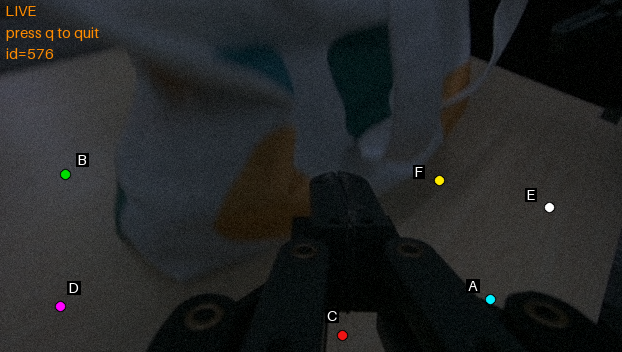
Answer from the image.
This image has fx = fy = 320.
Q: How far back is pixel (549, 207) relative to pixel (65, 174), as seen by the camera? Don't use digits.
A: five centimetres
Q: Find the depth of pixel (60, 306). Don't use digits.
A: nineteen centimetres
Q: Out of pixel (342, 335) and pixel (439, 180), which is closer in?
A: pixel (342, 335)
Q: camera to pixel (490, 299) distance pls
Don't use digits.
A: twenty-three centimetres
